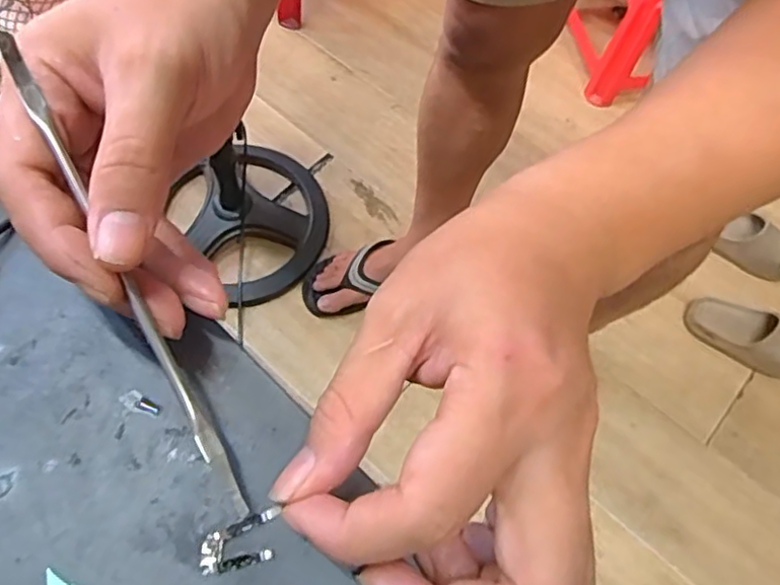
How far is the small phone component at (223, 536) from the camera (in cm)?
20.5
